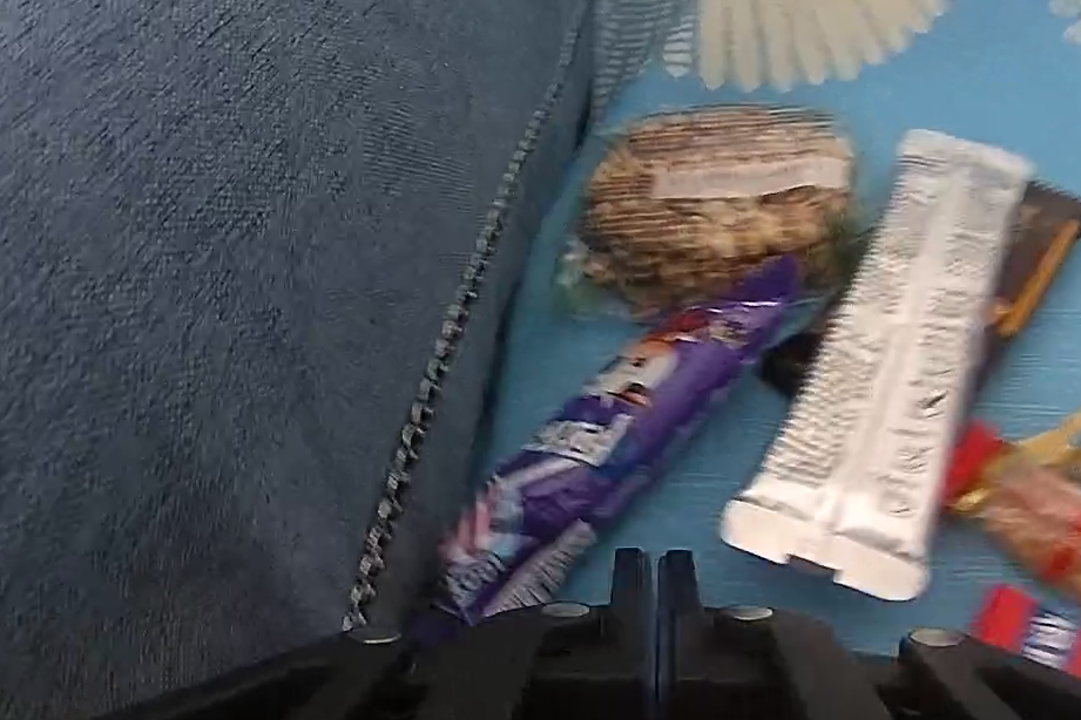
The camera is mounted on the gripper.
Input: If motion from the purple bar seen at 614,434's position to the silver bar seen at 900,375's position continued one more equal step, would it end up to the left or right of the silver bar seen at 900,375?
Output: Right.
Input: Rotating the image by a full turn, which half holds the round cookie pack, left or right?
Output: Right.
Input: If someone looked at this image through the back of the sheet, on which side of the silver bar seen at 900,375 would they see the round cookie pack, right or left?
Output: Right.
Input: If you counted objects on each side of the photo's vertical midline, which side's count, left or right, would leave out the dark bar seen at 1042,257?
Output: Left.
